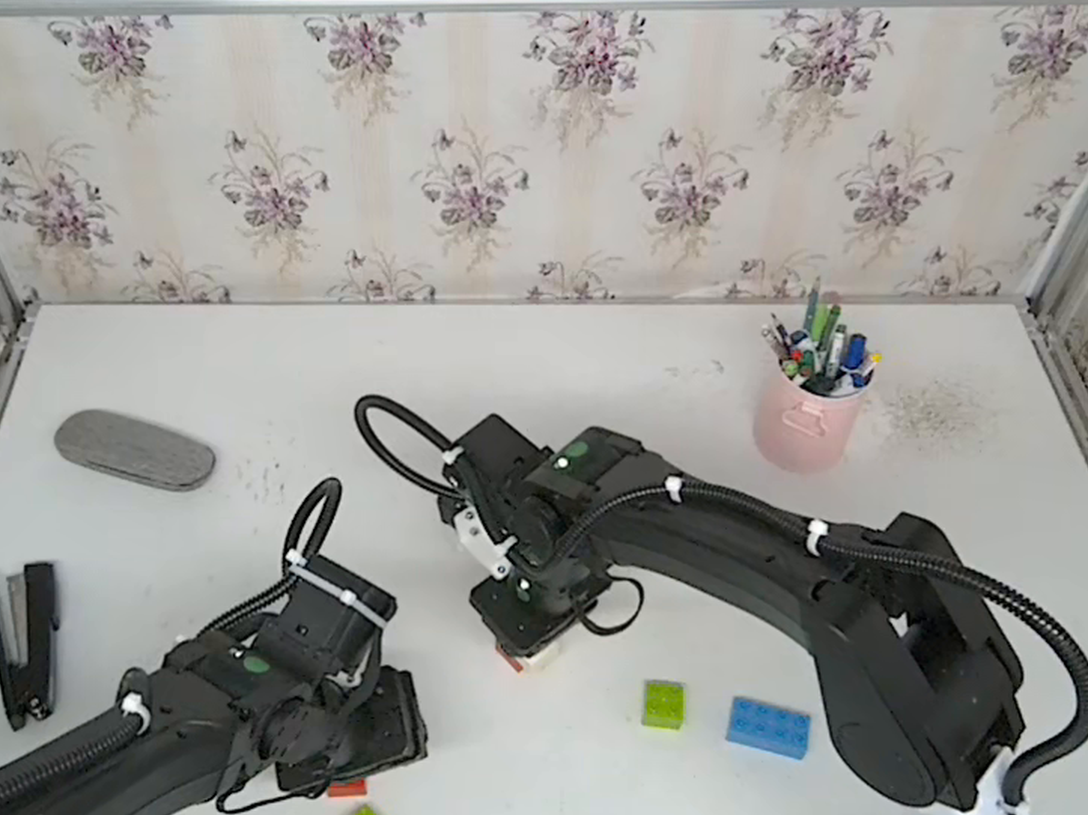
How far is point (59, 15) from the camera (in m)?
0.996
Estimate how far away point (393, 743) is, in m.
0.763
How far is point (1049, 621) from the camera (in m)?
0.486
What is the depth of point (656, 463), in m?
0.692
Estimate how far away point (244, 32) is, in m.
1.022
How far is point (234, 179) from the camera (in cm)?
113.7
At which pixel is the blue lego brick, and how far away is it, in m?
(751, 722), 0.897 m
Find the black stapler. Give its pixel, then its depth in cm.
(24, 603), 95.2 cm
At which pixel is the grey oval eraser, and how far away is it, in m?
(128, 445), 1.046 m
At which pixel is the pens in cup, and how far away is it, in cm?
(822, 358), 105.8 cm
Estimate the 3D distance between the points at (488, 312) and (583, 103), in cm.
26.3
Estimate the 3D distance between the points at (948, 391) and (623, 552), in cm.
62.6
